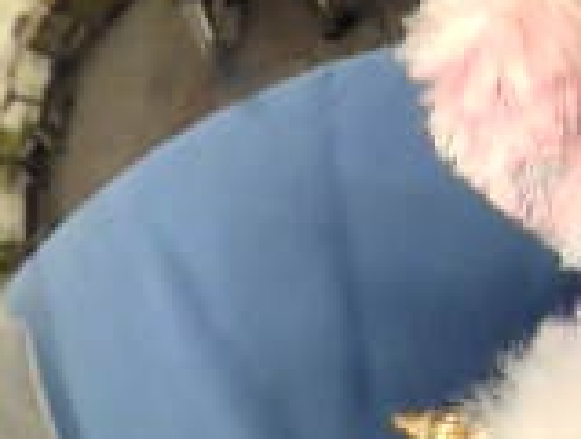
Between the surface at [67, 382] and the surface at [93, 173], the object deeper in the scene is the surface at [93, 173].
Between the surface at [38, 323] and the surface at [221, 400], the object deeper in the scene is the surface at [38, 323].
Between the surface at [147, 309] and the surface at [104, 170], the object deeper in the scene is the surface at [104, 170].
